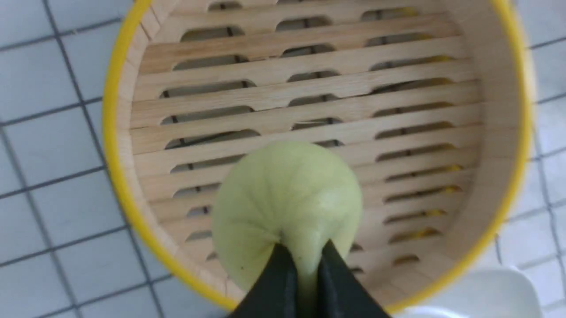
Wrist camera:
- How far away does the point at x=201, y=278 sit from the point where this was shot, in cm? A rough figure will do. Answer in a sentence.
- The point at x=201, y=278 has a depth from the camera of 20 cm.
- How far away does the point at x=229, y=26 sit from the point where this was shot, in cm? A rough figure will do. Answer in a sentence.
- The point at x=229, y=26 has a depth from the camera of 21 cm.
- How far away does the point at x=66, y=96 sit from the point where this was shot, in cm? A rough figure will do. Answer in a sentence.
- The point at x=66, y=96 has a depth from the camera of 23 cm.
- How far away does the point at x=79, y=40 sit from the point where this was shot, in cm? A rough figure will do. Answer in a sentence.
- The point at x=79, y=40 has a depth from the camera of 23 cm.
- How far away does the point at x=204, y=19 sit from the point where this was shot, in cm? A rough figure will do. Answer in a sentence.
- The point at x=204, y=19 has a depth from the camera of 21 cm.
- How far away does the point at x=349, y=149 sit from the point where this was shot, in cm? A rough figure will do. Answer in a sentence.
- The point at x=349, y=149 has a depth from the camera of 23 cm.
